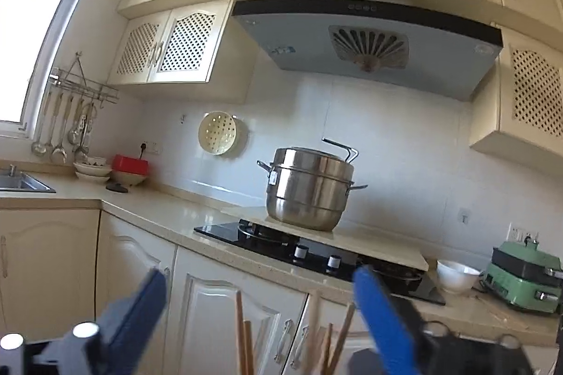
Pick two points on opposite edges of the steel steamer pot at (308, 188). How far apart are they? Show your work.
Real size: about 29.2 cm
Edges: (266, 197), (352, 180)
Size in pixels = sqrt((352 - 266)^2 + (197 - 180)^2) = 88 px
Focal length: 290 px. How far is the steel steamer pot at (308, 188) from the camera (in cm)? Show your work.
Distance = focal length * real size / size in pixels = 290 * 29.2 / 88 = 96.2 cm
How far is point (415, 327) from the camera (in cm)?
7.8
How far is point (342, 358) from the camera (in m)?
0.61
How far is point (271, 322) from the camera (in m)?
0.69
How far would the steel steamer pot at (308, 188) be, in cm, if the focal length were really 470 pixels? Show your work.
Distance = focal length * real size / size in pixels = 470 * 29.2 / 88 = 156.0 cm
